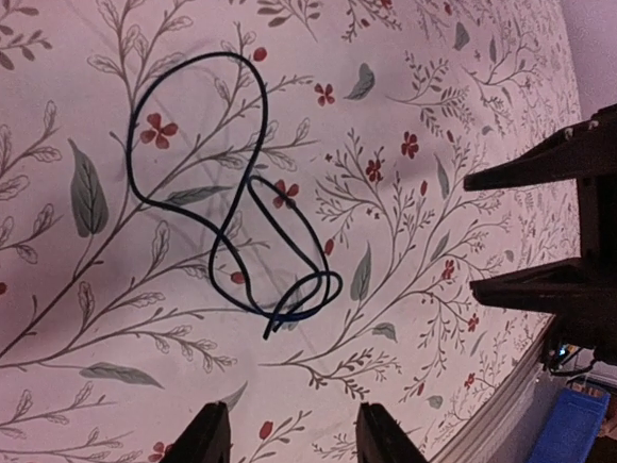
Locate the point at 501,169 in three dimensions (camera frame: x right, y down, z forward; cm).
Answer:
(7.2, -2.3, 12.1)

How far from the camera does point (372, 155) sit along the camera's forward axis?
192mm

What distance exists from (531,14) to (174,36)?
454mm

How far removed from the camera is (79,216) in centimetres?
11.1

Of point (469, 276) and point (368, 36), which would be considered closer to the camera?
point (368, 36)

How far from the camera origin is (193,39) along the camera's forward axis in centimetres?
12.9

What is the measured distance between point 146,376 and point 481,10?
14.57 inches

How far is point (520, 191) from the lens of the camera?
0.32 meters

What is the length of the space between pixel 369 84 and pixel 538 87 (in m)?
0.31

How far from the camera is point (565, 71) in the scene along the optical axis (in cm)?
44.1

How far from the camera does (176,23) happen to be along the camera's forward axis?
124mm

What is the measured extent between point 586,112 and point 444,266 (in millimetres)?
570

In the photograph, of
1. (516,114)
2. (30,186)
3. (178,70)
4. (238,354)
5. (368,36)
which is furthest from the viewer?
(516,114)

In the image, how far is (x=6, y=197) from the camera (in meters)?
0.10

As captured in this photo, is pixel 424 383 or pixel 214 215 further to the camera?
pixel 424 383

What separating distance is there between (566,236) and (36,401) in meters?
0.61

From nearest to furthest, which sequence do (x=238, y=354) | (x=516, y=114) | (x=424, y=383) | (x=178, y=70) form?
1. (x=178, y=70)
2. (x=238, y=354)
3. (x=424, y=383)
4. (x=516, y=114)

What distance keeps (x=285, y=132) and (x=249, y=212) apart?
4.0 cm

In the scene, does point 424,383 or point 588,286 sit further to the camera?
point 424,383

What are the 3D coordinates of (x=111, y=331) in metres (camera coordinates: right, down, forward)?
(-0.075, 0.038, 0.121)

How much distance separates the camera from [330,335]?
7.33 inches

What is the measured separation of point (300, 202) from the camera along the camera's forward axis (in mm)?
167

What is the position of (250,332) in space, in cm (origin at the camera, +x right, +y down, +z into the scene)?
(-2.6, 4.6, 15.8)
